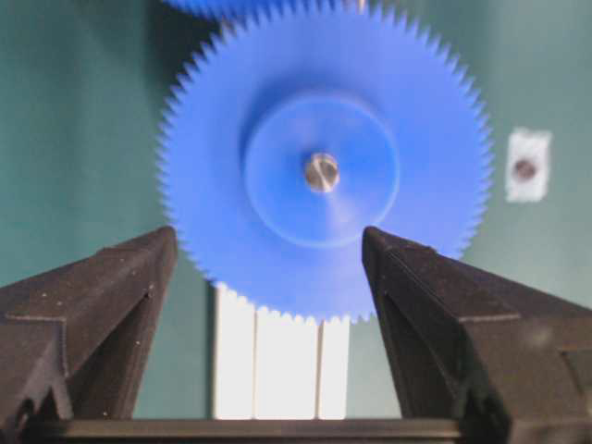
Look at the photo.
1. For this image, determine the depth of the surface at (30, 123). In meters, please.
0.277 meters.
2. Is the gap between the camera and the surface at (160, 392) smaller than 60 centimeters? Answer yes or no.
Yes.
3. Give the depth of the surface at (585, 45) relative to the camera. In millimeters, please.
257 millimeters or so.
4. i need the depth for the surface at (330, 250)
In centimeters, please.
Its depth is about 22.0 centimeters.
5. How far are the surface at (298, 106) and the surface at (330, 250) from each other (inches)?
Approximately 2.1 inches.
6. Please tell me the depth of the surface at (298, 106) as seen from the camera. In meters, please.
Estimated at 0.204 meters.
